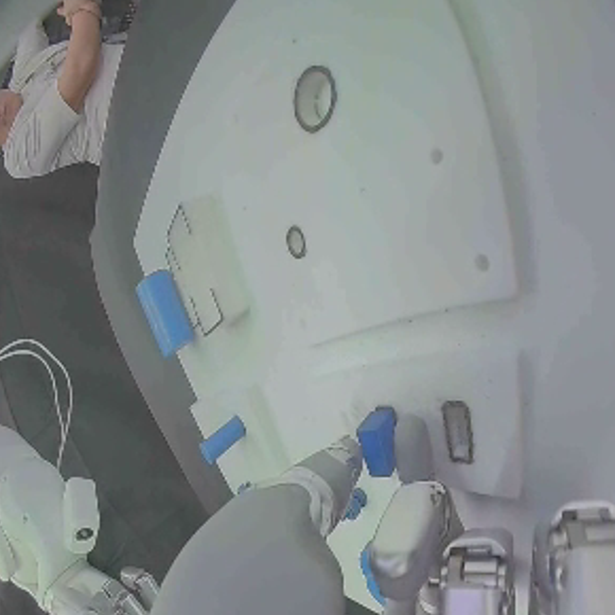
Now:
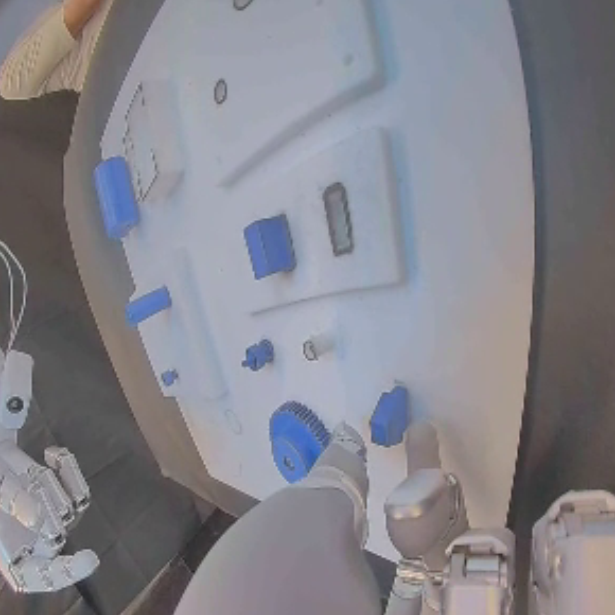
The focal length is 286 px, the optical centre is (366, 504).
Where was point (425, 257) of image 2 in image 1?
[541, 479]
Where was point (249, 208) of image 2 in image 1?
[344, 381]
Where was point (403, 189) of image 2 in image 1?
[528, 416]
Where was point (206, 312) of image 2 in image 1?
[287, 448]
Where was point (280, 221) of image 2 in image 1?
[391, 419]
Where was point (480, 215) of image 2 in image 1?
[599, 456]
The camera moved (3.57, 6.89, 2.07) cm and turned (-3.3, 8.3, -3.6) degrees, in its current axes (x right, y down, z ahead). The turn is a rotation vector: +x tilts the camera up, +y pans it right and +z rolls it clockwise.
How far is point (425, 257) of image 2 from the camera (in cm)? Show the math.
In image 1: (541, 479)
Lens distortion: too large to triangulate
Depth ≈ 9.8 cm
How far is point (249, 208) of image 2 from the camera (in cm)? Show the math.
In image 1: (344, 381)
Lens distortion: too large to triangulate
Depth ≈ 11.7 cm
